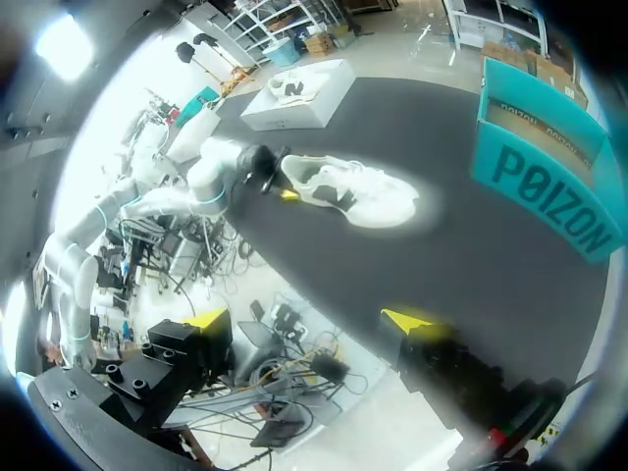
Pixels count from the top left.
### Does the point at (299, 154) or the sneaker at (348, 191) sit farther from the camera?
the point at (299, 154)

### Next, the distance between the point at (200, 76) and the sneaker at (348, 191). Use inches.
193.2 inches

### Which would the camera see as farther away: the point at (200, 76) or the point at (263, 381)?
the point at (200, 76)

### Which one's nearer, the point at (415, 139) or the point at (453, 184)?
the point at (453, 184)

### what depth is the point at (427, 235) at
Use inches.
13.2 inches

